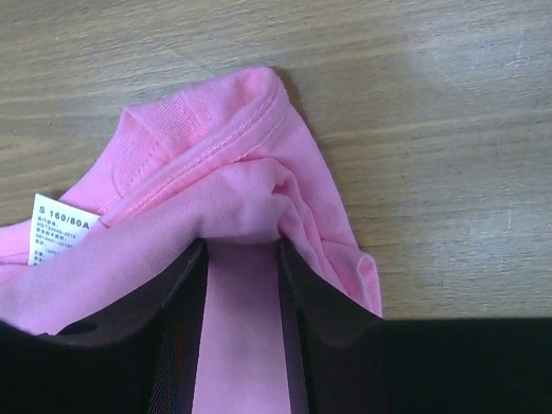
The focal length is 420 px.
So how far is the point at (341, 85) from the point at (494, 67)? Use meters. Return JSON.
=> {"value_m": 0.047}
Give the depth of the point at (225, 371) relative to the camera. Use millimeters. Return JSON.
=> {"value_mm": 169}
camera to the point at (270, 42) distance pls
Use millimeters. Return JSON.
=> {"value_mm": 139}
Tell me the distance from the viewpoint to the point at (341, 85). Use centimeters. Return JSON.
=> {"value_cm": 13.9}
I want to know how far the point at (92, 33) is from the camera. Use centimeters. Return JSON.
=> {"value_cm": 14.9}
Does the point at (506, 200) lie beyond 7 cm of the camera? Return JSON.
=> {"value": true}
